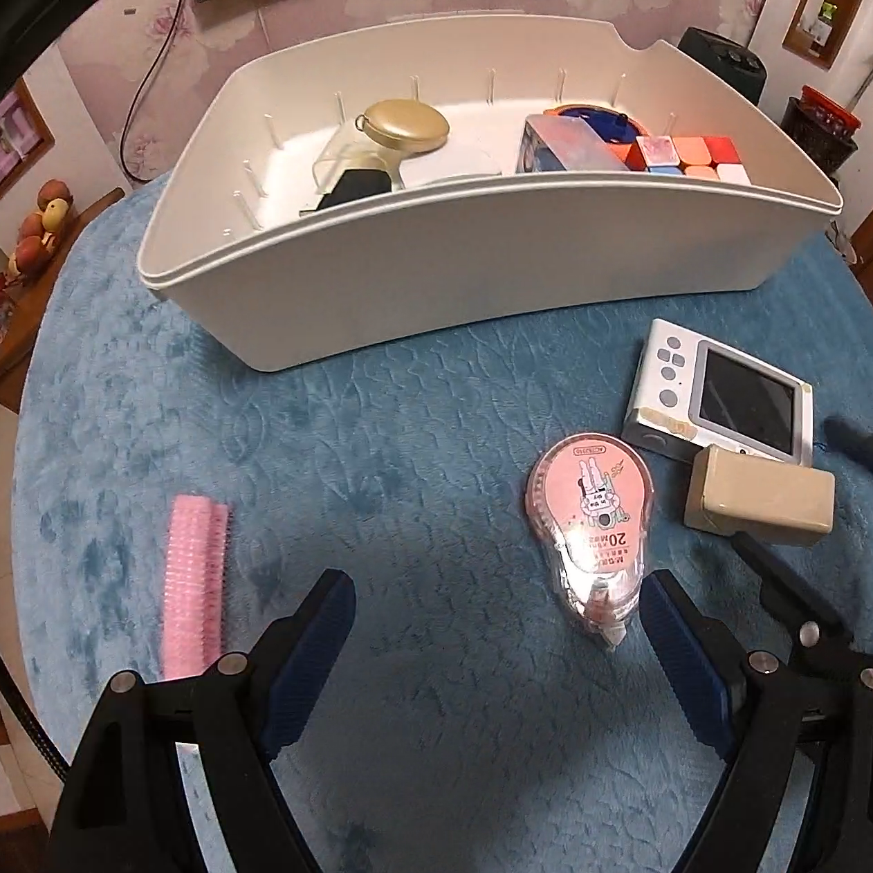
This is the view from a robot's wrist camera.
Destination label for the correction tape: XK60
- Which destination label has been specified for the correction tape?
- The destination label specified for the correction tape is XK60.
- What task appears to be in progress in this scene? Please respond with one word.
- Tidying
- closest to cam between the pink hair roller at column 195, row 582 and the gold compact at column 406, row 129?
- the pink hair roller
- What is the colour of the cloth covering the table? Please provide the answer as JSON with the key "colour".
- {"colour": "blue"}
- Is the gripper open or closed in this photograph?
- The gripper is open.
